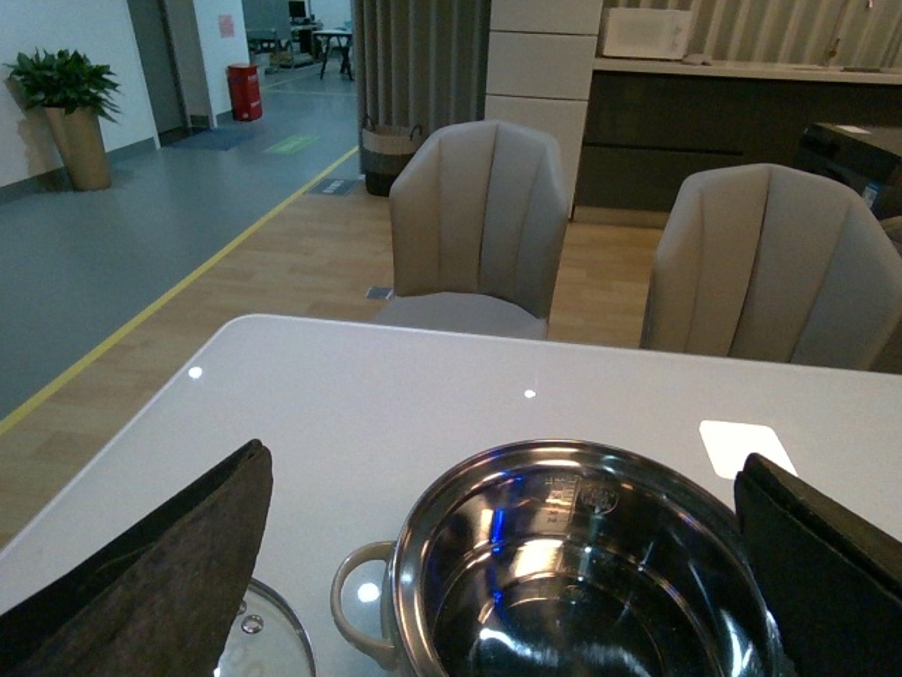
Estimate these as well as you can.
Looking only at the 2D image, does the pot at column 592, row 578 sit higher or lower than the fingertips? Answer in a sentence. The pot at column 592, row 578 is lower in the 2D image.
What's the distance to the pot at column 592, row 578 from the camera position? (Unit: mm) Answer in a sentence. It's about 433 mm away.
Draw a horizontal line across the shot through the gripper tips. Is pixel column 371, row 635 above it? No.
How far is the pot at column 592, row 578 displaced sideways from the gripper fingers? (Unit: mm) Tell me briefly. Around 102 mm to the right.
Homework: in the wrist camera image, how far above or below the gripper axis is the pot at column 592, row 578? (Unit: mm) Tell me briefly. Should be 302 mm down.
